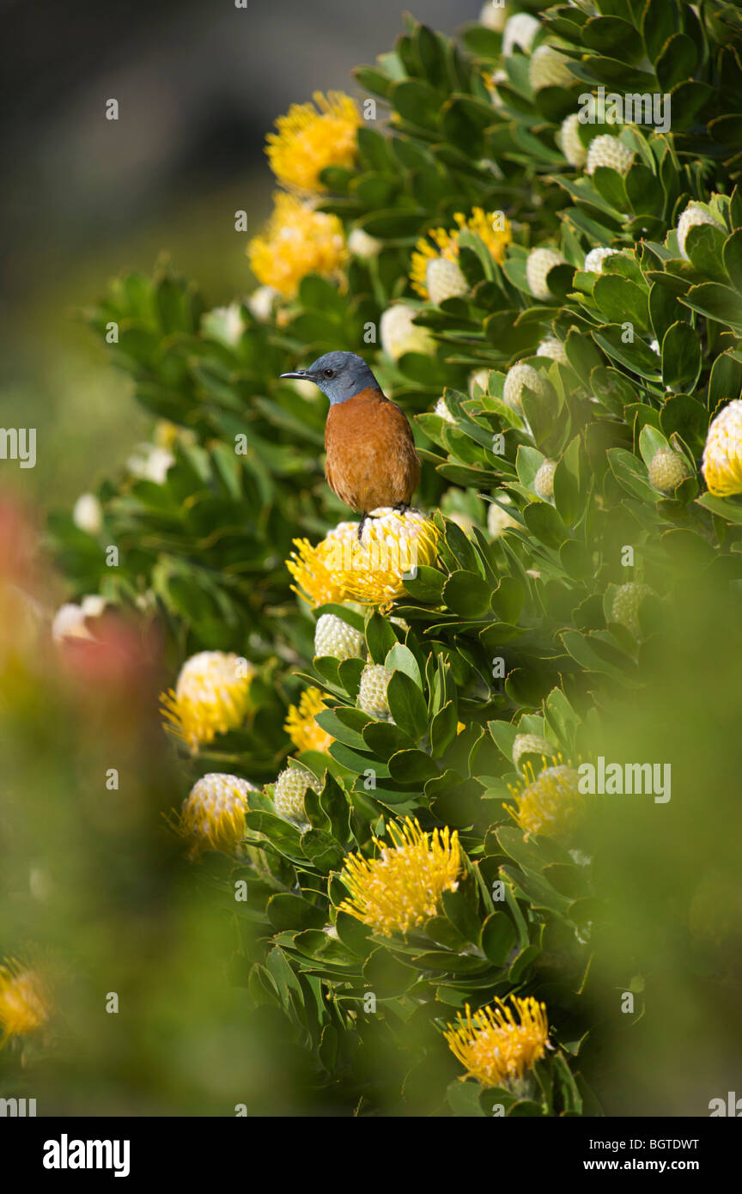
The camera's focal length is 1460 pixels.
the yellow flower at <364, 559> z distance from camera - 80.3 cm
the protea flower bud at <208, 697> z distance from camera - 99.9 cm
the protea flower bud at <208, 697> to the yellow flower at <364, 559> dist - 24.1 cm
the protea flower bud at <208, 697> aperture needed - 5.3 cm
